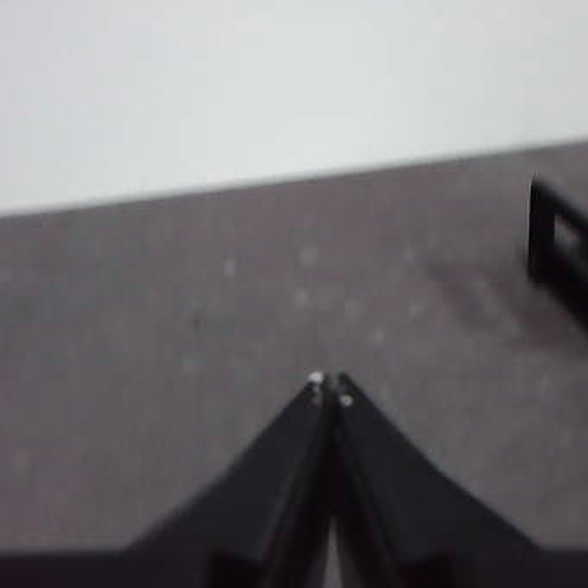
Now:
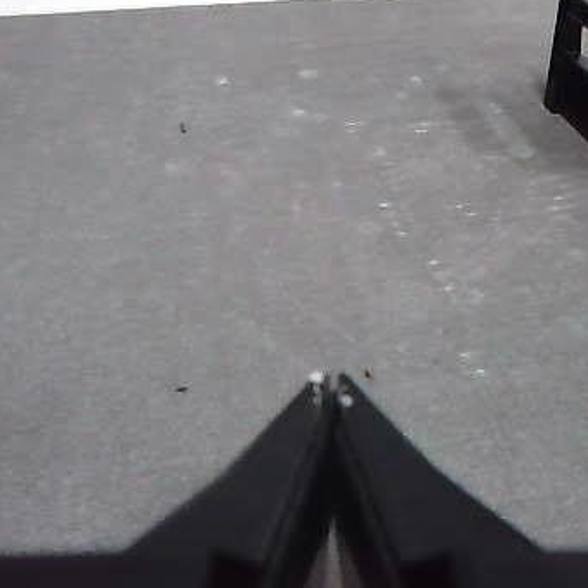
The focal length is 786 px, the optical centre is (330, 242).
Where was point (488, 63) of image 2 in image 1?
[474, 235]
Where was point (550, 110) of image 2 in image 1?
[534, 283]
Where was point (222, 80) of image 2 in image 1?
[231, 268]
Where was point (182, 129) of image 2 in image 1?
[196, 322]
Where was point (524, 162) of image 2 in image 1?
[512, 339]
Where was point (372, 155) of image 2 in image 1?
[371, 339]
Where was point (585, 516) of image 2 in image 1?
out of view
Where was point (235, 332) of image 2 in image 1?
hidden
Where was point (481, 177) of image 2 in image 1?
[473, 358]
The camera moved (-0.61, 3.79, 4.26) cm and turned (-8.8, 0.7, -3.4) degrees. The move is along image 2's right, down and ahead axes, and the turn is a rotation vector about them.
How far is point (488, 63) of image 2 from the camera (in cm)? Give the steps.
In image 1: (474, 235)
Lens distortion: small
Corrected for the turn = (474, 235) rotated by (8.8, -0.7, 3.4) degrees = (470, 122)
Shift in y = 122 − 63 = 59 px
Pixels from centre = 122 − 242 = -120 px
Depth = (focal length × move down − pixels from centre × move ahead) ÷ shift = (786 × 3.79 − (-120) × 4.26) ÷ 59 = (2978.94 − (-511.2)) ÷ 59 = 3490.14 ÷ 59 = 59.2 cm
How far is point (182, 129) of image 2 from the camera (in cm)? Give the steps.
In image 1: (196, 322)
Lens distortion: small
Corrected for the turn = (196, 322) rotated by (8.8, -0.7, 3.4) degrees = (186, 193)
Shift in y = 193 − 129 = 64 px
Pixels from centre = 193 − 242 = -49 px
Depth = (focal length × move down − pixels from centre × move ahead) ÷ shift = (786 × 3.79 − (-49) × 4.26) ÷ 64 = (2978.94 − (-208.74)) ÷ 64 = 3187.68 ÷ 64 = 49.8 cm
